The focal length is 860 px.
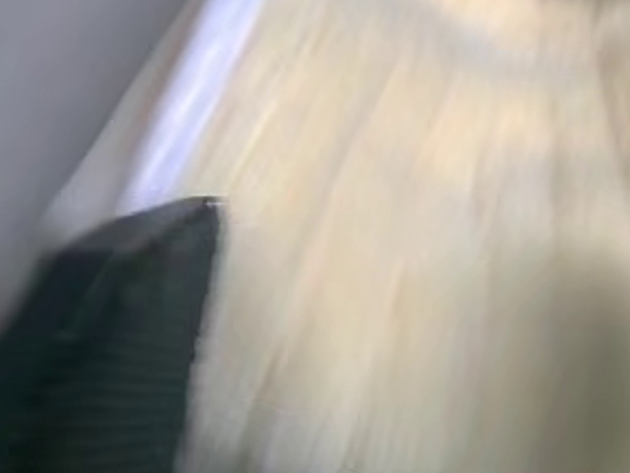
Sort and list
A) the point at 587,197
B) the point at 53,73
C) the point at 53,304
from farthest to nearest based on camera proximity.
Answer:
the point at 53,73, the point at 587,197, the point at 53,304

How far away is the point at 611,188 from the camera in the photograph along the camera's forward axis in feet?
0.469

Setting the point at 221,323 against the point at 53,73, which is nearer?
the point at 221,323

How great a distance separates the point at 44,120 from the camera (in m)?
0.170

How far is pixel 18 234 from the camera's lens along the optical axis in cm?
15.2

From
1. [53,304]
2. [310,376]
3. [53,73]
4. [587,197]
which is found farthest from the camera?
[53,73]

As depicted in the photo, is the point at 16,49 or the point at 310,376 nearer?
the point at 310,376

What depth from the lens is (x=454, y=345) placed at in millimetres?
116

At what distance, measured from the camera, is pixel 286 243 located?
114 mm

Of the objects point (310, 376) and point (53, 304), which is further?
point (310, 376)

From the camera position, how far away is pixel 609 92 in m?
0.164

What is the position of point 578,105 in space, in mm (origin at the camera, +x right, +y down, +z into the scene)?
(51, -25, 161)

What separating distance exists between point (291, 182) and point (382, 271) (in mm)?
17

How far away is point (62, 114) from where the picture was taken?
17.2 cm

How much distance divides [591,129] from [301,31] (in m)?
0.060

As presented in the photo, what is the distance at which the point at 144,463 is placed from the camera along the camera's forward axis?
0.270ft

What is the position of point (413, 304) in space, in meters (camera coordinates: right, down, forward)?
(0.013, 0.009, 0.117)

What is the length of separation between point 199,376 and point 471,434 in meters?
0.035

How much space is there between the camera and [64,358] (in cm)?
6.8

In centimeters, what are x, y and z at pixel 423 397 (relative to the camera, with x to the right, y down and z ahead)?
(1.4, 2.1, 11.1)

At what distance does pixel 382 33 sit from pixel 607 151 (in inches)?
1.82

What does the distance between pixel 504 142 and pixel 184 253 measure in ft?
0.245
